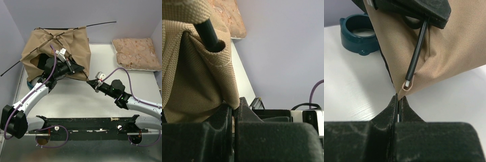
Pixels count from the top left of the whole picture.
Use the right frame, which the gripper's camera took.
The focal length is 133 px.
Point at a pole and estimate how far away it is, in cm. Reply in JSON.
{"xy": [416, 54], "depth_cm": 12.4}
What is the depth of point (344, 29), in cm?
43.9
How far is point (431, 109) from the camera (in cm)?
37.3
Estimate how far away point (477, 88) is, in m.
0.45
